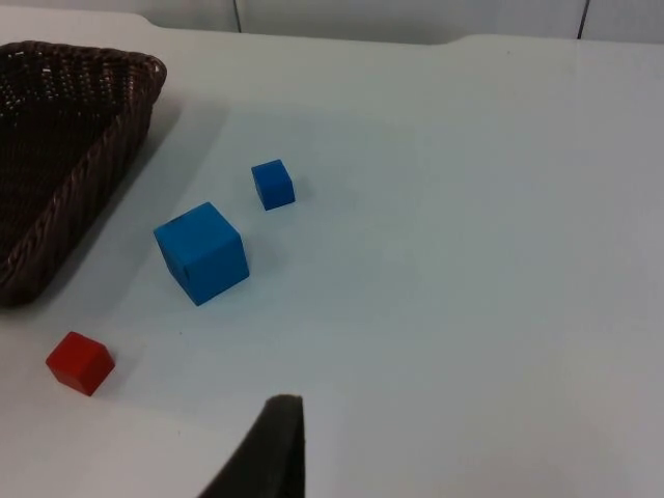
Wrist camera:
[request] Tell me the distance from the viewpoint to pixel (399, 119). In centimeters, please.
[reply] 63.6 cm.
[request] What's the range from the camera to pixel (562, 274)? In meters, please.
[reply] 0.494 m.
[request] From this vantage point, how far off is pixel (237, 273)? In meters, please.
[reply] 0.499 m.
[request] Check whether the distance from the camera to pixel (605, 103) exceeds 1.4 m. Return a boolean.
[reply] False
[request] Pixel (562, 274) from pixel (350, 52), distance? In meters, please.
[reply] 0.373 m.
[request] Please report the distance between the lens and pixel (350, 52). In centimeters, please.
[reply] 72.1 cm.
